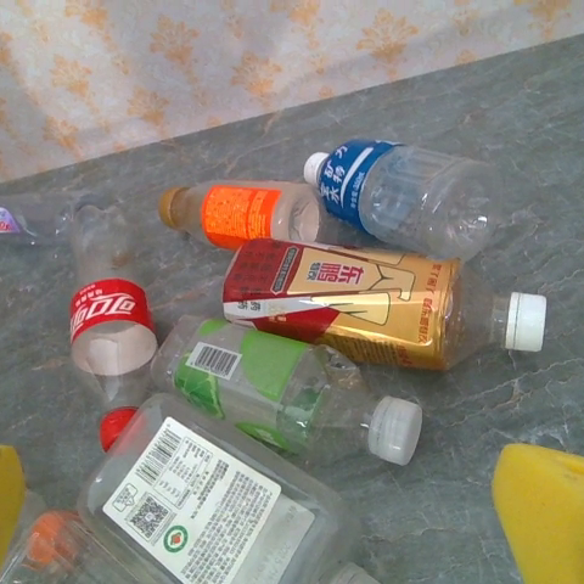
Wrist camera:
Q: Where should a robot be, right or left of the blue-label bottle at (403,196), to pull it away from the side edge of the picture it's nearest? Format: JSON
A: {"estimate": "left"}
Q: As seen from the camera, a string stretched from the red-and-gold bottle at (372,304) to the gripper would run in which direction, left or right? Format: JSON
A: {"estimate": "left"}
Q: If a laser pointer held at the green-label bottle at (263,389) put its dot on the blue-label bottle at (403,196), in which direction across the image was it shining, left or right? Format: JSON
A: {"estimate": "right"}
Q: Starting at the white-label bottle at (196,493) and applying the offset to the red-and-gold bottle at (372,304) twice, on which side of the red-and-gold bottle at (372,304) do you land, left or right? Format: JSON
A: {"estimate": "right"}
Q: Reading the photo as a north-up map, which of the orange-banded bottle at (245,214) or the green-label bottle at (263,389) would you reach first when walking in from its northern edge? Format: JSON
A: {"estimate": "the orange-banded bottle"}
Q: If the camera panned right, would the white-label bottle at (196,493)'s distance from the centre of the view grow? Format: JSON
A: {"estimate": "yes"}
